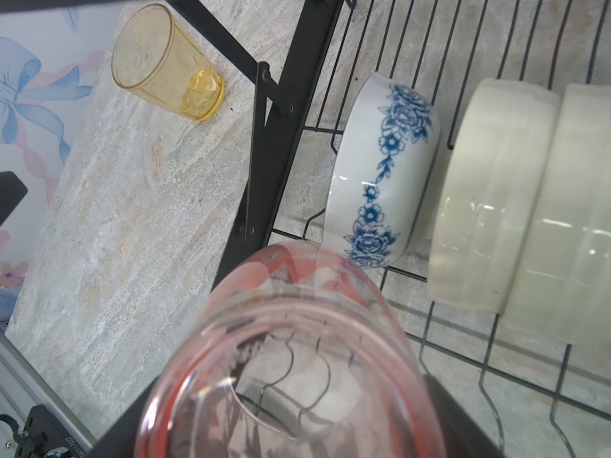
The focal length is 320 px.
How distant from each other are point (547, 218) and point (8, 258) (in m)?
0.691

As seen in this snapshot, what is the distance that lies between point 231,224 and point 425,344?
0.203 metres

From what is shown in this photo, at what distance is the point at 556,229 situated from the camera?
11.9 cm

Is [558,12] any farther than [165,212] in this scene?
No

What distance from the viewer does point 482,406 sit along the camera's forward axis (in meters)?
0.217

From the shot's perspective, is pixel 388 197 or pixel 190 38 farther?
pixel 190 38

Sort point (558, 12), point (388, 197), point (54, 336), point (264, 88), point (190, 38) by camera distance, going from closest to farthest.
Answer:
point (388, 197)
point (264, 88)
point (558, 12)
point (190, 38)
point (54, 336)

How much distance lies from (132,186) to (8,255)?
0.296 m

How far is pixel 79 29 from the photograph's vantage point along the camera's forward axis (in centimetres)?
50.4

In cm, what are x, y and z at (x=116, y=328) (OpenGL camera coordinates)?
(-22.2, -10.9, -36.8)

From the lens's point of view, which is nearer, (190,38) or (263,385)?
(263,385)

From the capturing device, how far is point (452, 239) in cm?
13.6

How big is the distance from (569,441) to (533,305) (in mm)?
124

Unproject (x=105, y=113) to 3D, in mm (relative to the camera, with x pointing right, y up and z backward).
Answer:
(-295, 160, -448)

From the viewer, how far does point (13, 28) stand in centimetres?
43.3

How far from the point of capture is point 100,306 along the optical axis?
38.5 centimetres

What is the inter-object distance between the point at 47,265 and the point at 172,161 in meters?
0.258

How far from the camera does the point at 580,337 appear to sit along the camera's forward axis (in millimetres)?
138

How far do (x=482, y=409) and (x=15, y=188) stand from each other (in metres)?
0.326

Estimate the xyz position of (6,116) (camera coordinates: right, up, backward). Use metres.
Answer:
(-0.451, 0.160, -0.451)

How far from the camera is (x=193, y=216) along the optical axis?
347mm

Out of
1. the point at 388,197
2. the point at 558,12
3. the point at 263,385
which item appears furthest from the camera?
the point at 558,12

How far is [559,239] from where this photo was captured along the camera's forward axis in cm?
12.0
